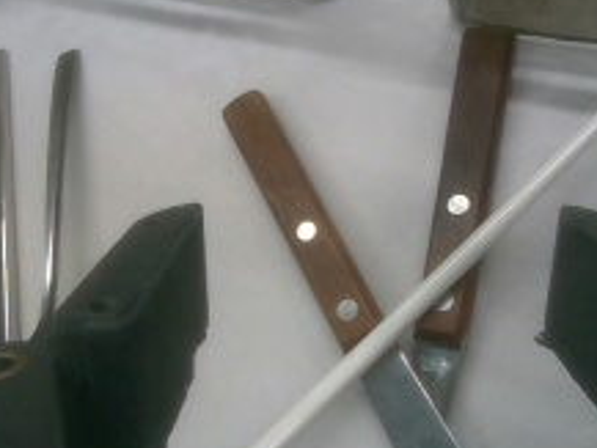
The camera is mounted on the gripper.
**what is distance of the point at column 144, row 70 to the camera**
About 243 mm.

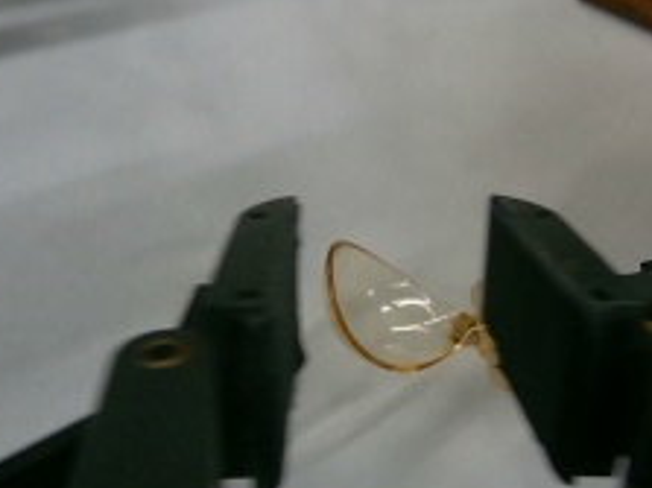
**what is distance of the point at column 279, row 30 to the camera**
About 189 mm.

